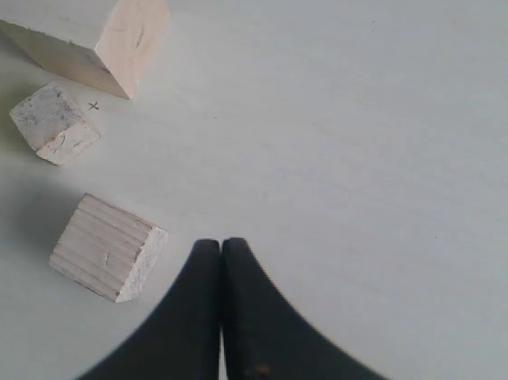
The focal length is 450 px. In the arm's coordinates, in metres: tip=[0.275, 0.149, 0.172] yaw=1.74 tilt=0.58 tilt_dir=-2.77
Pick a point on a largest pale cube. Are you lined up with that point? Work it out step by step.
Largest pale cube: at (81, 15)
Spot straight below the gripper: (247, 255)
Error right in the picture ≈ -0.099 m
Error up in the picture ≈ 0.146 m
Picture right, in the arm's axes = (cos(yaw), sin(yaw)) = (cos(1.74), sin(1.74)) = (-0.168, 0.986)
Picture up, in the arm's axes = (-sin(yaw), cos(yaw)) = (-0.986, -0.168)
Move = error right × picture right + error up × picture up = -0.099 × (-0.168, 0.986) + 0.146 × (-0.986, -0.168) = (-0.127, -0.122) m
New position = tip + move = (0.275, 0.149) + (-0.127, -0.122) = (0.148, 0.027) m
Distance to move = √((-0.127)² + (-0.122)²) = 0.176 m
Lined up (within 0.02 m)? 0.176 ≥ 0.02, so no
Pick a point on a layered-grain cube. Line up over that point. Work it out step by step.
Layered-grain cube: at (108, 248)
Spot straight below the gripper: (247, 255)
Error right in the picture ≈ -0.081 m
Error up in the picture ≈ 0.005 m
Picture right, in the arm's axes = (cos(yaw), sin(yaw)) = (cos(1.74), sin(1.74)) = (-0.168, 0.986)
Picture up, in the arm's axes = (-sin(yaw), cos(yaw)) = (-0.986, -0.168)
Move = error right × picture right + error up × picture up = -0.081 × (-0.168, 0.986) + 0.005 × (-0.986, -0.168) = (0.009, -0.081) m
New position = tip + move = (0.275, 0.149) + (0.009, -0.081) = (0.284, 0.068) m
Distance to move = √(0.009² + (-0.081)²) = 0.081 m
Already lined up (within 0.02 m)? 0.081 ≥ 0.02, so no
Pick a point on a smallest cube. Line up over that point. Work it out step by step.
Smallest cube: at (55, 123)
Spot straight below the gripper: (247, 255)
Error right in the picture ≈ -0.128 m
Error up in the picture ≈ 0.087 m
Picture right, in the arm's axes = (cos(yaw), sin(yaw)) = (cos(1.74), sin(1.74)) = (-0.168, 0.986)
Picture up, in the arm's axes = (-sin(yaw), cos(yaw)) = (-0.986, -0.168)
Move = error right × picture right + error up × picture up = -0.128 × (-0.168, 0.986) + 0.087 × (-0.986, -0.168) = (-0.064, -0.141) m
New position = tip + move = (0.275, 0.149) + (-0.064, -0.141) = (0.211, 0.008) m
Distance to move = √((-0.064)² + (-0.141)²) = 0.155 m
Already lined up (within 0.02 m)? 0.155 ≥ 0.02, so no
